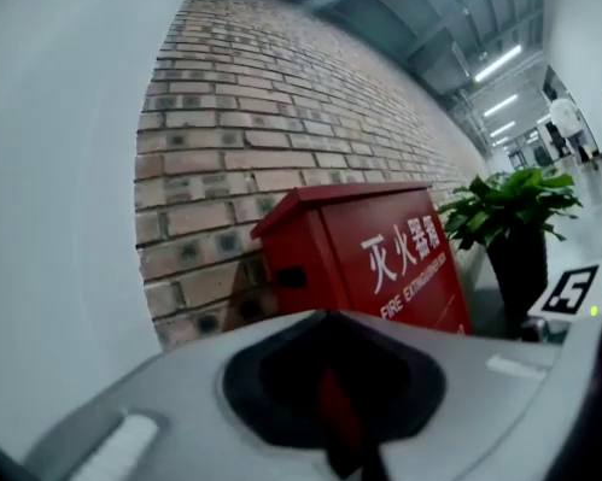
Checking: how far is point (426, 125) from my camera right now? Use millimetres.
Looks like 1184 millimeters.
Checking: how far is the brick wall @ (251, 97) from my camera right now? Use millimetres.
Looks like 424 millimeters.
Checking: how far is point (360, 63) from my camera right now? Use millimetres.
Looks like 899 millimeters.
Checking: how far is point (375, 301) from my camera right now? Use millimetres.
Looks like 194 millimeters.
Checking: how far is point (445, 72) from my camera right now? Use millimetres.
Looks like 1603 millimeters.
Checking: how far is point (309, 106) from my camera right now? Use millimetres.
Looks like 522 millimeters.
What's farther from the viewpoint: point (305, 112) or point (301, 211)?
The more distant is point (305, 112).
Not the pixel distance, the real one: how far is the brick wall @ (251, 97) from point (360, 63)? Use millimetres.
approx 1116 millimeters
